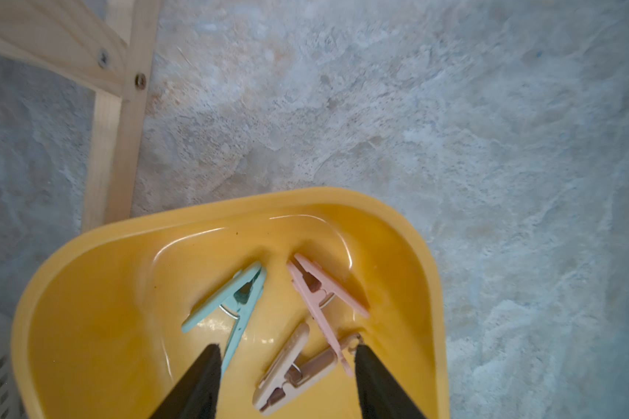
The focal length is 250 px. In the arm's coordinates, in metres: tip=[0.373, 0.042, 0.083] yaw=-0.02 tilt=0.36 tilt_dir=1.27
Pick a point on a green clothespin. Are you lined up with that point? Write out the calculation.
Green clothespin: pixel (236, 301)
Spot straight below the gripper: (282, 285)
Error right in the image ~ -0.028 m
Error up in the image ~ -0.004 m
Image right, in the arm's axes = (cos(yaw), sin(yaw)) = (cos(-0.02), sin(-0.02)) = (1.000, -0.020)
Image up, in the arm's axes = (-sin(yaw), cos(yaw)) = (0.020, 1.000)
Move = error right * image right + error up * image up = -0.028 * (1.000, -0.020) + (-0.004) * (0.020, 1.000) = (-0.028, -0.003) m
New position = tip + move = (0.373, 0.042) + (-0.028, -0.003) = (0.345, 0.039) m
Length of the move = sqrt((-0.028)**2 + (-0.003)**2) = 0.028 m
Lined up (within 0.02 m)? 0.028 >= 0.02, so no
